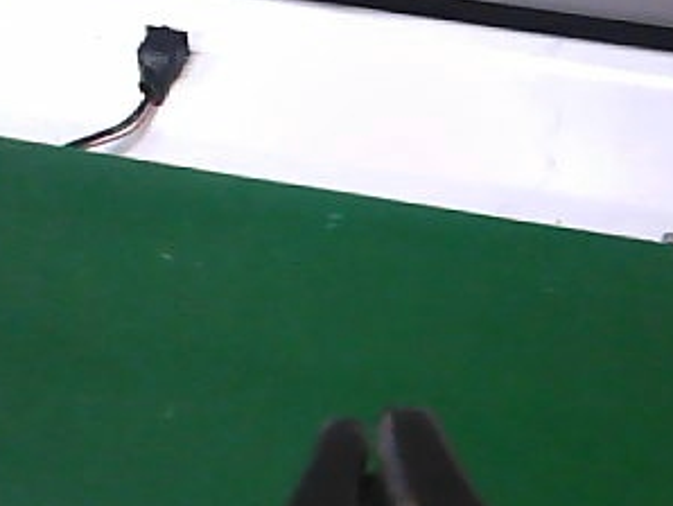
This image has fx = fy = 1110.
Input: Pixel (606, 80): how much farther than pixel (296, 387)? (Unit: inches) Return JSON.
Output: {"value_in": 6.8}
Input: the depth at pixel (486, 154)? (Unit: inches) Return JSON.
Output: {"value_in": 19.9}
Input: What's the distance from my viewpoint to pixel (281, 129)? (Unit: inches) Return JSON.
Output: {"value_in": 20.3}
Input: Calculate the distance from pixel (364, 32) to pixel (486, 154). (Unit: inches) Return JSON.
Output: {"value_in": 3.9}
Input: How far into the scene is pixel (233, 82), counting from the camera? (Unit: inches) Return JSON.
Output: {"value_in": 21.0}
Input: Along the viewing direction, how far away is pixel (202, 324)? (Unit: inches) Return JSON.
Output: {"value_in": 14.6}
Input: Is pixel (364, 32) in excess of 10 in from the lens? Return JSON.
Output: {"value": true}
Input: How far do you reckon pixel (202, 324) is from pixel (281, 129)? (Unit: inches) Return JSON.
Output: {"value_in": 6.6}
